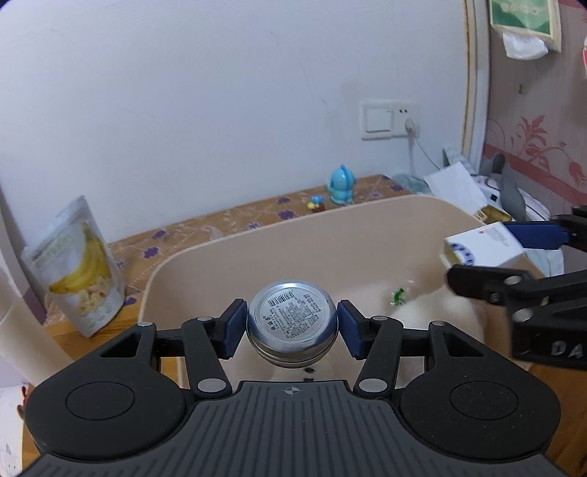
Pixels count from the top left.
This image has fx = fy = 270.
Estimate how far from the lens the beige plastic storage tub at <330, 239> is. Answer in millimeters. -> Approximately 263mm
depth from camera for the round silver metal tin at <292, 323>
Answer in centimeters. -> Approximately 12.5cm
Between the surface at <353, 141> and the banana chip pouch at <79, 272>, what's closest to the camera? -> The banana chip pouch at <79, 272>
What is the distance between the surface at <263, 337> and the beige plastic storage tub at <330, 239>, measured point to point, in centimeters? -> Approximately 15.8cm
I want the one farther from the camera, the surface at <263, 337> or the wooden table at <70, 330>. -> The wooden table at <70, 330>
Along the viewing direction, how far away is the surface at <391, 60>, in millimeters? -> Approximately 477mm
